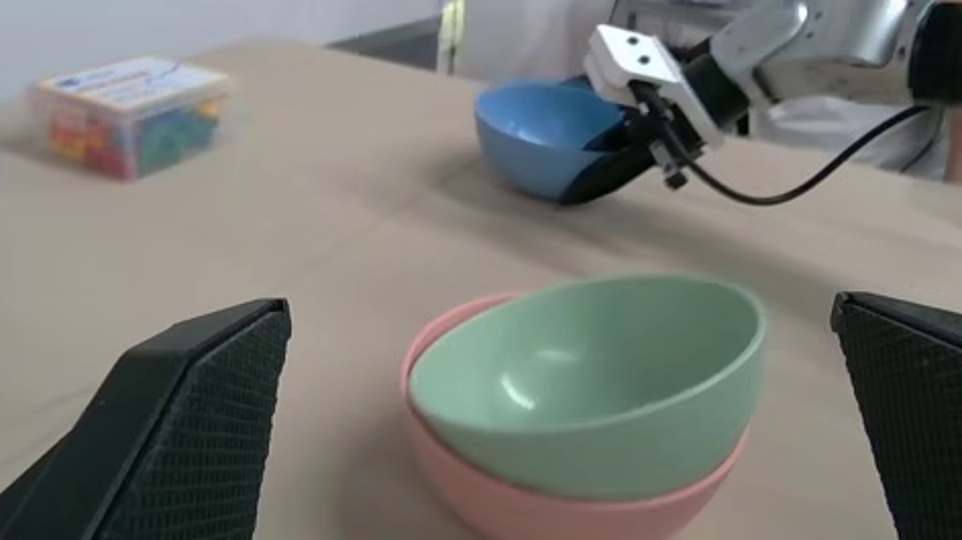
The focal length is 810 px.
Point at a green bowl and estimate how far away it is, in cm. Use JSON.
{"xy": [608, 388], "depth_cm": 35.6}
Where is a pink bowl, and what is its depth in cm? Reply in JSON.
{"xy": [545, 526], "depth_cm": 26.6}
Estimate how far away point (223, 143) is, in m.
0.651
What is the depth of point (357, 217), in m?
0.553
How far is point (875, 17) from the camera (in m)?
0.436
